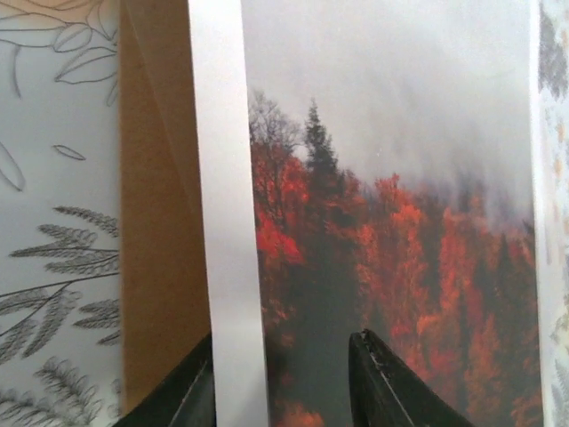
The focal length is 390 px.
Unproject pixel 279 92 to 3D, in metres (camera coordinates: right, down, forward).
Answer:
(-0.002, -0.040, 0.127)

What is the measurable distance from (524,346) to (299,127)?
25.8 centimetres

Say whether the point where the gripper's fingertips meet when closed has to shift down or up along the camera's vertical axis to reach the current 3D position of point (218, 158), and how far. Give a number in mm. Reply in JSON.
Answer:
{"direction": "up", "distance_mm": 49}

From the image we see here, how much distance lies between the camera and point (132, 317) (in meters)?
0.103

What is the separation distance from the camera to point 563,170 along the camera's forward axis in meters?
0.355

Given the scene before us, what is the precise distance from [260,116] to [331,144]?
35mm

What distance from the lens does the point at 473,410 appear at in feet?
0.742

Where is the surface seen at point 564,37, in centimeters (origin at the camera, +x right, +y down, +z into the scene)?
(27.1, -16.9, 36.7)

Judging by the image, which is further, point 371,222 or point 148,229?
point 371,222

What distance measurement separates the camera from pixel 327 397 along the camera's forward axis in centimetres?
13.8

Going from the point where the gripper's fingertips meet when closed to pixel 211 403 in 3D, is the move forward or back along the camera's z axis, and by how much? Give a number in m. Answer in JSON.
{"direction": "back", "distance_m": 0.022}

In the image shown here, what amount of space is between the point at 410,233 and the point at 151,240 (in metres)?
0.123

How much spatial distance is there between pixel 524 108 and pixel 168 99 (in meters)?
0.291

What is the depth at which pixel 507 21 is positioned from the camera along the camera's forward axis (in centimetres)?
27.2

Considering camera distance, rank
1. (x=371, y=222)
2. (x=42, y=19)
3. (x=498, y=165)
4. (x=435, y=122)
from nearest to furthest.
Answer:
(x=42, y=19) → (x=371, y=222) → (x=435, y=122) → (x=498, y=165)

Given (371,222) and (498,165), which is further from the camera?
(498,165)

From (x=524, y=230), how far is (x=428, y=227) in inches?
5.57

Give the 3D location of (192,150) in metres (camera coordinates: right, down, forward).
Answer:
(-0.028, -0.019, 0.115)

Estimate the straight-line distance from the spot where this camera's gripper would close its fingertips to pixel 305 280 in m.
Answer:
0.038

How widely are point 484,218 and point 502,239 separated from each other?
33 mm

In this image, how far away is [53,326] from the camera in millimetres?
91

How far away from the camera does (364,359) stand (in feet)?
0.246

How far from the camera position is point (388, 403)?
61mm

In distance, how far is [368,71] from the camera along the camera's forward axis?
0.535 feet

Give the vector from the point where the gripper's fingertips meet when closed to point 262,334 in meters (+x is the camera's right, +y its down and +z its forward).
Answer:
(-0.008, 0.002, 0.020)

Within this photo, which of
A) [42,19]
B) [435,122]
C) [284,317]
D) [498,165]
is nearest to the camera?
[42,19]

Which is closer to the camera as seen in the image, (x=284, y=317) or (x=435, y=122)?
(x=284, y=317)
